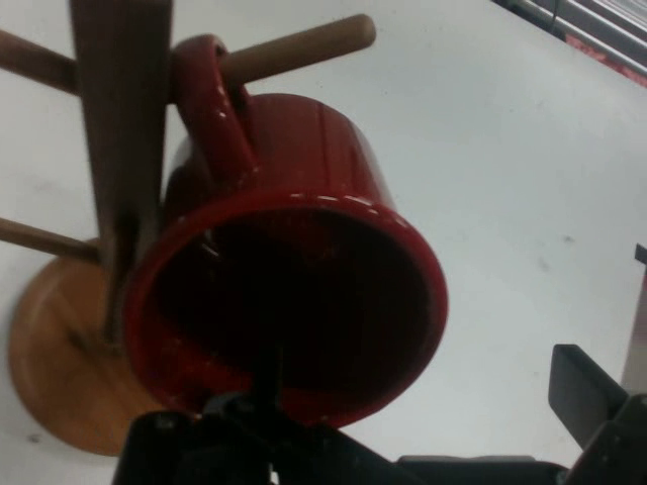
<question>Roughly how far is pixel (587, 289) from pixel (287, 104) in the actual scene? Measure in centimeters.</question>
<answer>About 38.8 centimeters</answer>
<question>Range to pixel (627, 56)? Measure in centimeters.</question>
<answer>About 81.1 centimeters</answer>
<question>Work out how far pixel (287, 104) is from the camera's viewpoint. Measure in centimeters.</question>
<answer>About 21.5 centimeters</answer>
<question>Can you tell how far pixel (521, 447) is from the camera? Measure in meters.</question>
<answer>About 0.437 meters</answer>
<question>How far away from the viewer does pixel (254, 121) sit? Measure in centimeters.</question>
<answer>About 20.0 centimeters</answer>
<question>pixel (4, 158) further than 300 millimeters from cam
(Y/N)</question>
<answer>Y</answer>
